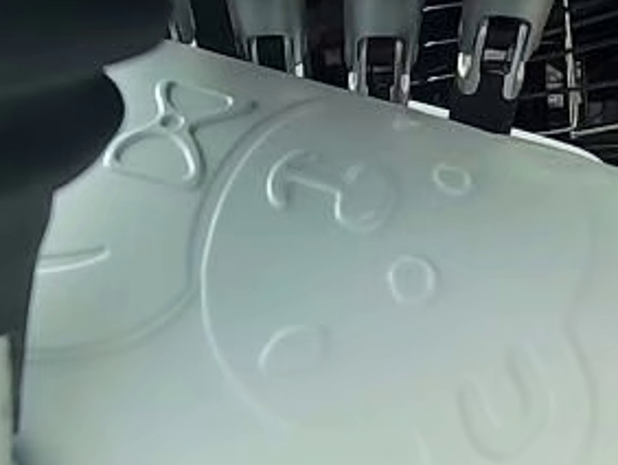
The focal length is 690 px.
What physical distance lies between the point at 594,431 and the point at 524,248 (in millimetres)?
28

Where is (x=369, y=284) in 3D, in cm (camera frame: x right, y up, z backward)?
(0.9, -0.8, -10.7)

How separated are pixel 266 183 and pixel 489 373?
0.147ft

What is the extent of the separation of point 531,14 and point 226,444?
8.6 centimetres

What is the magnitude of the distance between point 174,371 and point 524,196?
6.2cm

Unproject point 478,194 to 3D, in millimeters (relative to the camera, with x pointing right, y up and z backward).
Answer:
(27, 6, -112)

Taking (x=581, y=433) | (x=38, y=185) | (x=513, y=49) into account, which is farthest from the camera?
(x=513, y=49)

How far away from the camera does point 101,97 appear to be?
0.067 metres

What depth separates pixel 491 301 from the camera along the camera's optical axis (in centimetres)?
10.6

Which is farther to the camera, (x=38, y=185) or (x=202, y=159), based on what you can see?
(x=202, y=159)

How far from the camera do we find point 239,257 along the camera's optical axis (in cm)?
10.8

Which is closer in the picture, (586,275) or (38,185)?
(38,185)

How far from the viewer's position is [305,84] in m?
0.120

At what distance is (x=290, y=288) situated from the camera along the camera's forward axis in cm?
10.7

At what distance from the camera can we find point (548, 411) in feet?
0.333

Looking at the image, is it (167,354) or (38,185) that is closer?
(38,185)

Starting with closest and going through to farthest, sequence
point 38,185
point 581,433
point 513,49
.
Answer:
point 38,185, point 581,433, point 513,49

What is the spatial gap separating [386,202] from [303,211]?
0.044 ft

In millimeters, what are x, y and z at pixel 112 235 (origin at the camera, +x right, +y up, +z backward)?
(-31, -1, -110)

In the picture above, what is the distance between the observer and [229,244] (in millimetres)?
109

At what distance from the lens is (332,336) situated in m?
0.105

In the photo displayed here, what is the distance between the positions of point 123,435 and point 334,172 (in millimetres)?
51

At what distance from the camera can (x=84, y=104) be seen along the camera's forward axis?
6.4cm
